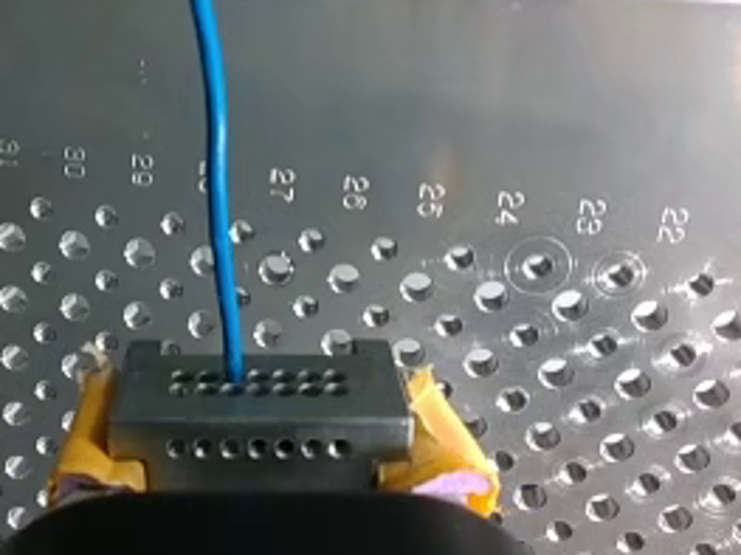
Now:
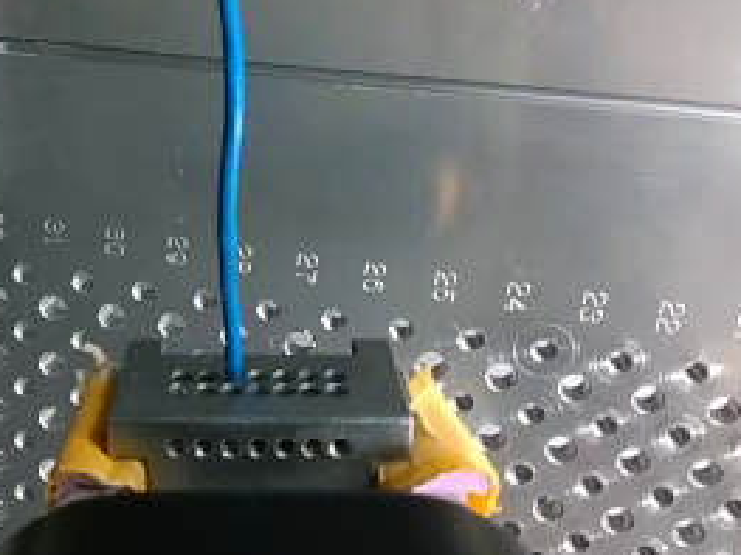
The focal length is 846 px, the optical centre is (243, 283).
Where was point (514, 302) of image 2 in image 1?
[505, 215]
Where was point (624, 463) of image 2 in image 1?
[623, 386]
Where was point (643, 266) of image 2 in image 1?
[645, 170]
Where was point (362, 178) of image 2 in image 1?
[340, 83]
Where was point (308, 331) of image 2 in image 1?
[285, 253]
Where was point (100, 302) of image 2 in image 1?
[61, 230]
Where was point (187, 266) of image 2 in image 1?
[153, 187]
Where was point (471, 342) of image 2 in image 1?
[460, 261]
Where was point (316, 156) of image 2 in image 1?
[291, 59]
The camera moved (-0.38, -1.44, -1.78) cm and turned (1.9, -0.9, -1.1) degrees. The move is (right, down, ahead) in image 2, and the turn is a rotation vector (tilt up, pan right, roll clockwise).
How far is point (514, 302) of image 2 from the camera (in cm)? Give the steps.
Same point in image 1: (505, 215)
Lens distortion: small
Without the rotation = (505, 215) rotated by (-1.9, 0.9, 1.1) degrees = (520, 248)
Parallax in y = 248 - 302 = -54 px
Pixels from centre = 248 - 283 = -35 px
Depth = (focal length * move down - pixels from centre * move ahead) / parallax = (846 * (-1.44) - (-35) * (-1.78)) / (-54) = (-1218.24 - 62.3) / (-54) = -1280.54 / (-54) = 23.7 cm
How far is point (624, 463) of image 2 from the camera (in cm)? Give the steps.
Same point in image 1: (623, 386)
Lens distortion: small
Without the rotation = (623, 386) rotated by (-1.9, 0.9, 1.1) degrees = (639, 423)
Parallax in y = 423 - 463 = -40 px
Pixels from centre = 423 - 283 = 140 px
Depth = (focal length * move down - pixels from centre * move ahead) / parallax = (846 * (-1.44) - 140 * (-1.78)) / (-40) = (-1218.24 - (-249.2)) / (-40) = -969.04 / (-40) = 24.2 cm
